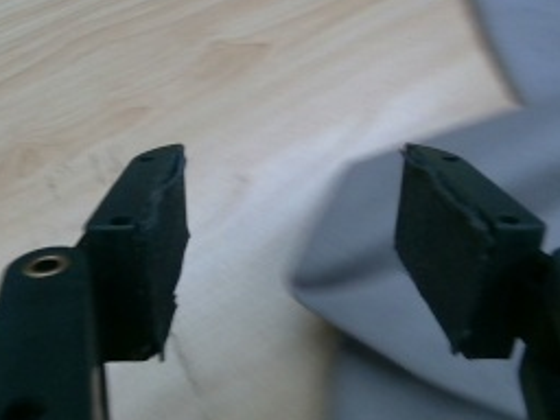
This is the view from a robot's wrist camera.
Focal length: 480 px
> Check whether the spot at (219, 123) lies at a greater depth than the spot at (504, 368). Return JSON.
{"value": true}
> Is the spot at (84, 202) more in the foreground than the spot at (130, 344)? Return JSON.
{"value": false}
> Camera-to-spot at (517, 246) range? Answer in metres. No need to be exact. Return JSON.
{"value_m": 0.08}
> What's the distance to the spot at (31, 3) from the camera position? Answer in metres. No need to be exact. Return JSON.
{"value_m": 0.26}
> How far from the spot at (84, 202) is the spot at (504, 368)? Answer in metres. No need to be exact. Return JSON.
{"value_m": 0.17}
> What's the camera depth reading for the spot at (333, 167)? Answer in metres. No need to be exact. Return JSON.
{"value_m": 0.20}
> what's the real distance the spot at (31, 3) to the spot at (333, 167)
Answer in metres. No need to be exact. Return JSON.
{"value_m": 0.20}
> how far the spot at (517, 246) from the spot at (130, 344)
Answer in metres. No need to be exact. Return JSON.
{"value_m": 0.07}
